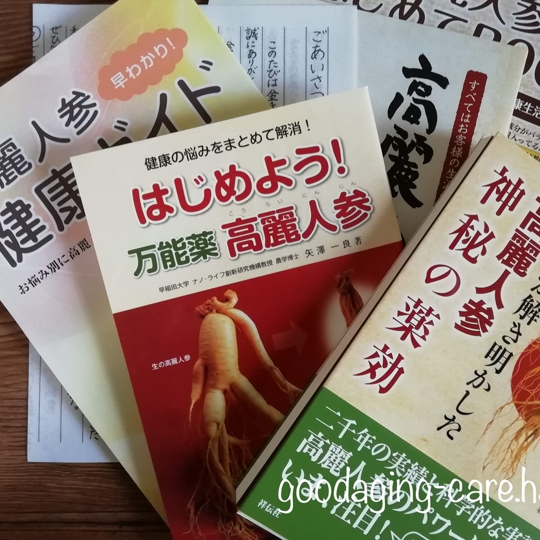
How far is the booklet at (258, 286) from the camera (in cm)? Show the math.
Edges: (165, 135), (261, 537)
True size ≈ 18.2 cm
Size in pixels = √((261 - 165)² + (537 - 135)²) = 413 px
Focal length ≈ 580 px
Distance from the camera = focal length · true size / size in pixels = 580 · 18.2 / 413 = 25.6 cm
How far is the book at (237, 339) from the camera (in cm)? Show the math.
Edges: (164, 135), (260, 537)
True size ≈ 18.2 cm
Size in pixels = √((260 - 164)² + (537 - 135)²) = 413 px
Distance from the camera = focal length · true size / size in pixels = 580 · 18.2 / 413 = 25.6 cm
